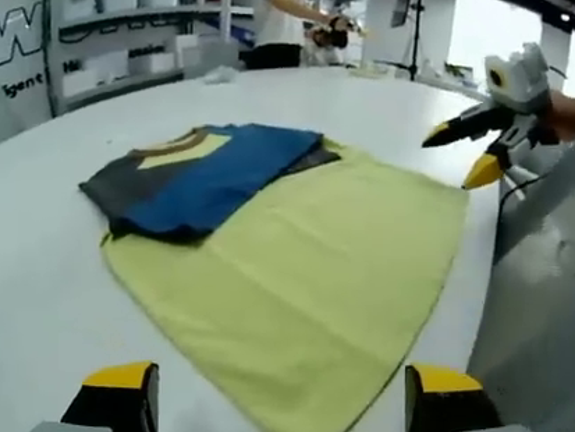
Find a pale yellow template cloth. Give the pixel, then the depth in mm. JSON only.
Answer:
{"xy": [297, 279], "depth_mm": 212}

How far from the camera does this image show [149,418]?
0.072 m

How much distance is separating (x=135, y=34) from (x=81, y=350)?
298.7cm

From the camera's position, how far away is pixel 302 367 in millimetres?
153

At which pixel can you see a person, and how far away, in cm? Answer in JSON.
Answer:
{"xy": [283, 7], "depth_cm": 130.6}

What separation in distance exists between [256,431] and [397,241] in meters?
0.198

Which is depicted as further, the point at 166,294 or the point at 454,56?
the point at 454,56

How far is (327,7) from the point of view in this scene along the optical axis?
365.2cm

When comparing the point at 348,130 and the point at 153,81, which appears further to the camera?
the point at 153,81

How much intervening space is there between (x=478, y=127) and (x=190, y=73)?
2176mm

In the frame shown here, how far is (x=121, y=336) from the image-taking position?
6.27 inches

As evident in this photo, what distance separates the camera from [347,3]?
3939 millimetres

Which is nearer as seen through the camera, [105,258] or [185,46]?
[105,258]

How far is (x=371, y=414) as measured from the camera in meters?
0.129

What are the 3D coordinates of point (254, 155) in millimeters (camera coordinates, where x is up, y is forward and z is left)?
(82, 393, 45)

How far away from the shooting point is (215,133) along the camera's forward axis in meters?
0.474

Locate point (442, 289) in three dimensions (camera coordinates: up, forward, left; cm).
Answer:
(-5.7, 20.8, -12.4)

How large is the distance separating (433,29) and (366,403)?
6.052 metres

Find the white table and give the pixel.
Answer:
(4, 279)

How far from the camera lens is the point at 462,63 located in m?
4.110
